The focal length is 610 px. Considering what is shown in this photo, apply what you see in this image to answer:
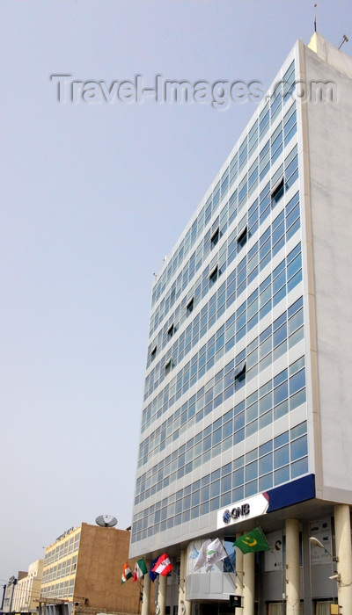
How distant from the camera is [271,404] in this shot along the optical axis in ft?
124

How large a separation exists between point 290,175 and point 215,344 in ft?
51.9

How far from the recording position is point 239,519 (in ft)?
126

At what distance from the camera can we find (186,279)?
62.8m

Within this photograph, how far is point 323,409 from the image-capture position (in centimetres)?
3347

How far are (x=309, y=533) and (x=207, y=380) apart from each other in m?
17.6

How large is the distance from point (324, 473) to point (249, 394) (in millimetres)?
10476

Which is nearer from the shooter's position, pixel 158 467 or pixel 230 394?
pixel 230 394

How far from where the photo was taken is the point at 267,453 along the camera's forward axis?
1463 inches

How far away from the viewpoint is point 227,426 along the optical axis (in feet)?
146

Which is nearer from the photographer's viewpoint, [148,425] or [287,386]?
[287,386]

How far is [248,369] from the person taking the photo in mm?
42594

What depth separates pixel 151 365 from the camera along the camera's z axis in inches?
2795

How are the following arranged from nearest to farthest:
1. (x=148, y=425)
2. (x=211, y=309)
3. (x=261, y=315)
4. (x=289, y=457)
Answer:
(x=289, y=457), (x=261, y=315), (x=211, y=309), (x=148, y=425)

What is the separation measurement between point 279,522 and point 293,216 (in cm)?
1939

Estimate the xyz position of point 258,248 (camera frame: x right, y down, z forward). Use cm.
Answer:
(609, -440, 4506)

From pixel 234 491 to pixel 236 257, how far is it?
18.6 m

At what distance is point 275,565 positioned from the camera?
38031mm

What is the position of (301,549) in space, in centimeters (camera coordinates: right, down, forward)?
(738, 1427, 3584)

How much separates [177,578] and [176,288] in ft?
94.2

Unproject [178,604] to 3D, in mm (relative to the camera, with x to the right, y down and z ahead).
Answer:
(189, 25574, 52281)

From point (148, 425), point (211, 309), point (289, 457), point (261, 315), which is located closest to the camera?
point (289, 457)

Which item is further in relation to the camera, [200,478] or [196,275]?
[196,275]
